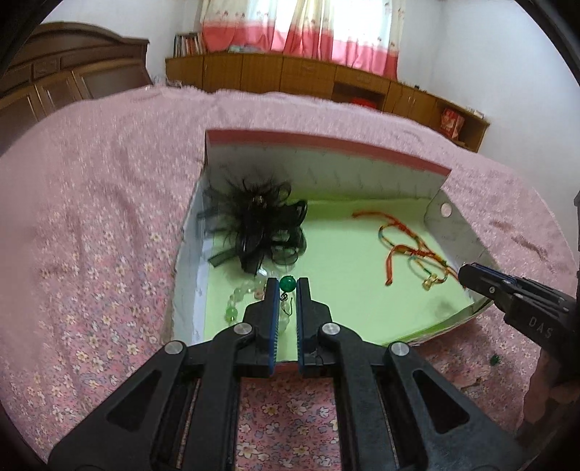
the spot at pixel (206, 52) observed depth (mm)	1620
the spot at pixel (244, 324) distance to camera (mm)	79
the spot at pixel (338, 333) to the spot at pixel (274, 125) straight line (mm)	428
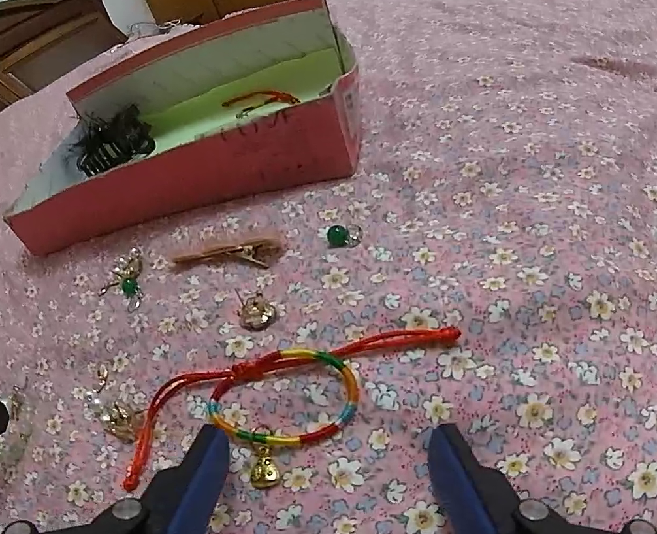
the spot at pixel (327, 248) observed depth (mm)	187
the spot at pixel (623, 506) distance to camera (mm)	76
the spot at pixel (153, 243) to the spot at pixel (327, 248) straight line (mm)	117
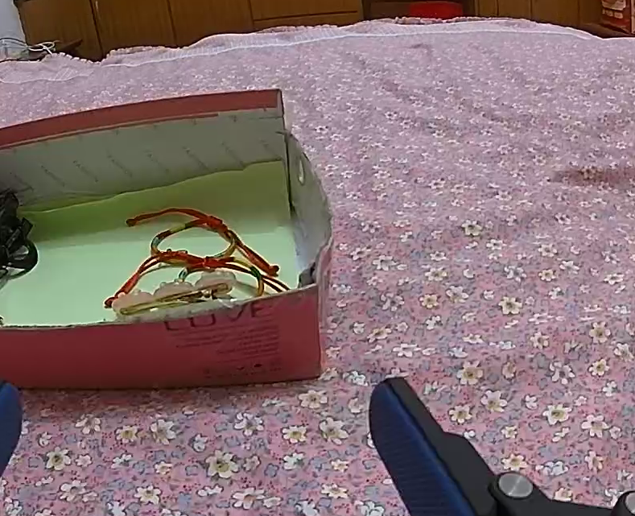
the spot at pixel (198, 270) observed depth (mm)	284
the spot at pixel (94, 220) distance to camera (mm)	323
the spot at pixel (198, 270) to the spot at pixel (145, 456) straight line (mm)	128
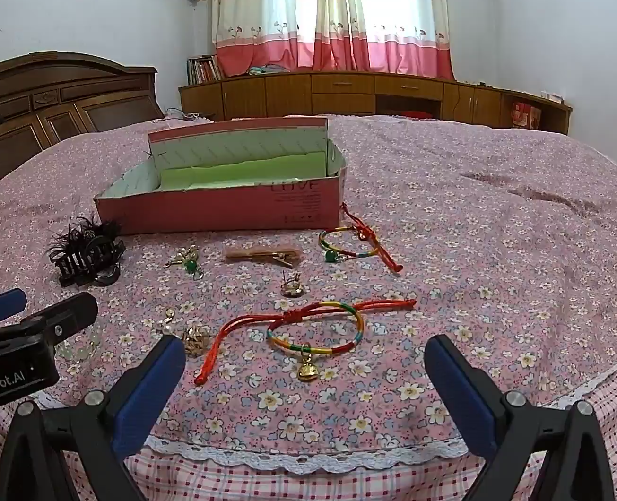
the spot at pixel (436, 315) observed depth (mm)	168
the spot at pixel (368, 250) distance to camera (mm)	243
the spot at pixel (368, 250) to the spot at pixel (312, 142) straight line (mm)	211
